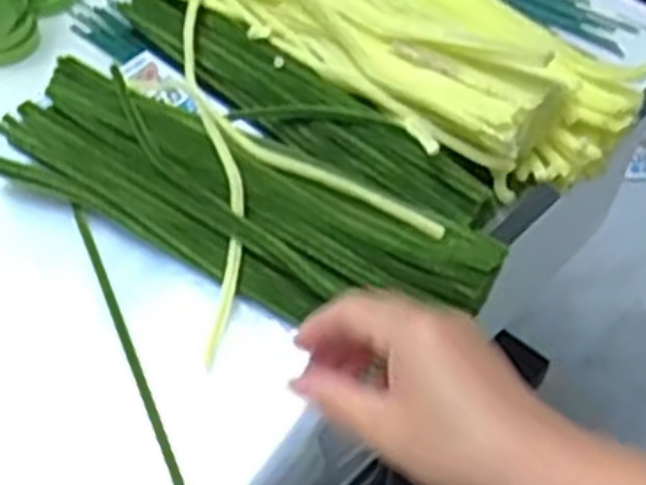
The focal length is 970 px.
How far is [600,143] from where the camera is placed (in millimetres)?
625

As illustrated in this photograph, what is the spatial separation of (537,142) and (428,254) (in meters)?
0.122

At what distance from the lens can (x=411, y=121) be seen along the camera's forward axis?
24.16 inches

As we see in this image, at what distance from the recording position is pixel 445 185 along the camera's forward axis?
589mm

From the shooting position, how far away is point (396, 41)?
63.0cm

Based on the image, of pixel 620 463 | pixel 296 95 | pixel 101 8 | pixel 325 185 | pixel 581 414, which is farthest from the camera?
pixel 581 414

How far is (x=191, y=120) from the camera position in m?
0.595

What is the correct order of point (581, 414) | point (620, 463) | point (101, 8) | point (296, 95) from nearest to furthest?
point (620, 463), point (296, 95), point (101, 8), point (581, 414)

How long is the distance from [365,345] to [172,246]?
7.65 inches

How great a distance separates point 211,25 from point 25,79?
141 mm

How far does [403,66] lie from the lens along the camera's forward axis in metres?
0.620

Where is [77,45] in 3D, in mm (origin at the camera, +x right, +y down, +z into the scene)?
(-184, -148, 722)

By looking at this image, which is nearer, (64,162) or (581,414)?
(64,162)

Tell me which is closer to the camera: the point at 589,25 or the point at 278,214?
the point at 278,214

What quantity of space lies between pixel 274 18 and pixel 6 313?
269mm

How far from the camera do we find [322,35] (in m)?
0.659

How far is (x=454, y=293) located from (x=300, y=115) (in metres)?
0.166

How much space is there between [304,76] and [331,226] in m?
0.134

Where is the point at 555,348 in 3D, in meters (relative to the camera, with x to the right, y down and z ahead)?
(0.283, 0.131, 1.222)

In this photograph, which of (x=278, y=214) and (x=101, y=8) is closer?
(x=278, y=214)

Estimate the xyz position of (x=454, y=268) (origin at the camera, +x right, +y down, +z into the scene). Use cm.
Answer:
(7.1, 1.5, 54.2)

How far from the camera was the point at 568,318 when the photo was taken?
4.048 ft

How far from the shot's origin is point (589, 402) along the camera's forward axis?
1.215m
